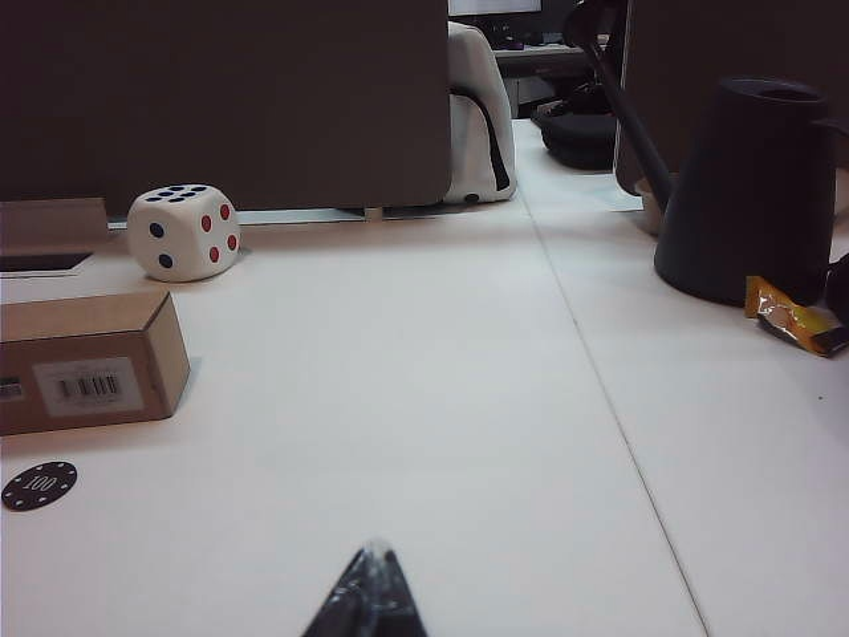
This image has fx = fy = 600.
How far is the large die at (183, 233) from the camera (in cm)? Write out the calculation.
Physical size ≈ 10.1 cm
Edge pixels: (183, 185), (183, 280)
Size in pixels = 280 − 185 = 95 px
Distance from the camera = focal length × physical size / size in pixels = 600 × 10.1 / 95 = 63.8 cm
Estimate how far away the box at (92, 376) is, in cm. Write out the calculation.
Physical size ≈ 8.8 cm
Edge pixels: (85, 298), (97, 425)
Size in pixels = √((97 − 85)² + (425 − 298)²) = 128 px
Distance from the camera = focal length × physical size / size in pixels = 600 × 8.8 / 128 = 41.2 cm
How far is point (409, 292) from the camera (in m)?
0.576
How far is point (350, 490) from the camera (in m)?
0.340
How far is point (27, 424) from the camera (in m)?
0.394
